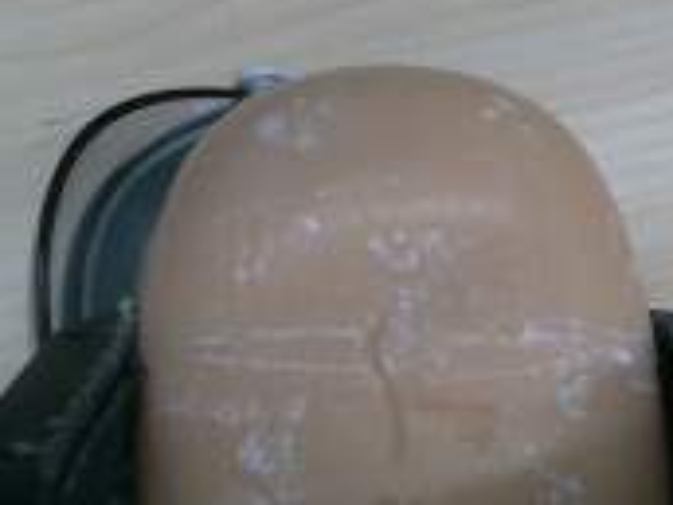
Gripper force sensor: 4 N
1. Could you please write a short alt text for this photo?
A rounded tan object with whitish marks sits between dark gripper fingers above a pale wooden surface.
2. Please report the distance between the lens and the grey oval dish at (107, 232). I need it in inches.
roughly 5.9 inches
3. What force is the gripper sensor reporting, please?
4 N
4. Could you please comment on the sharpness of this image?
The image is rather soft and blurry, with little fine detail.
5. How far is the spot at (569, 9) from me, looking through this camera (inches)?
roughly 8.3 inches
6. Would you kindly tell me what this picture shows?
It shows a close-up of a smooth, rounded tan object with white flecks and surface lines between two dark gripper fingers, with a grey, dark-rimmed item partly hidden behind it on a light wood-grain surface.
